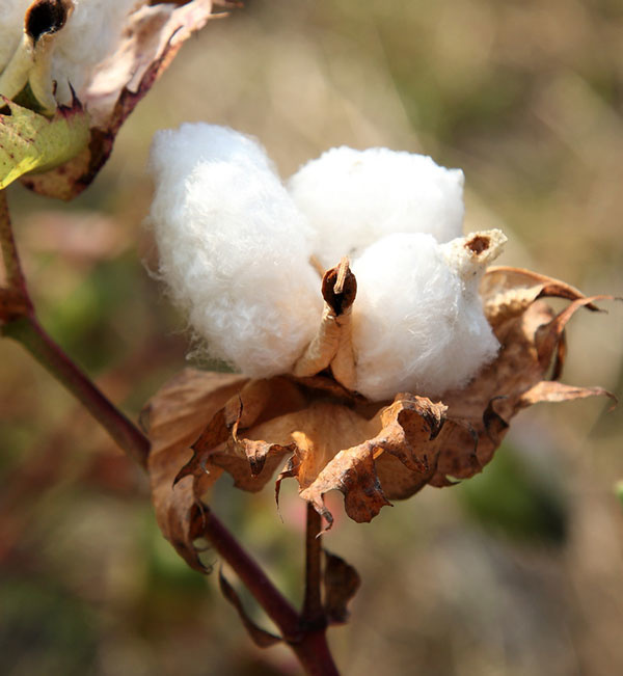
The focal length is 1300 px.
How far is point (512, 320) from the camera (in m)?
0.264
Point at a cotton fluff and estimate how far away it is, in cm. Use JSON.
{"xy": [233, 248], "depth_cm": 23.3}
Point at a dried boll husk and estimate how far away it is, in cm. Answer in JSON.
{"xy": [357, 424], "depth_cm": 24.1}
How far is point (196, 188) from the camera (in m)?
0.238
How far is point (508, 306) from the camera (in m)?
0.260
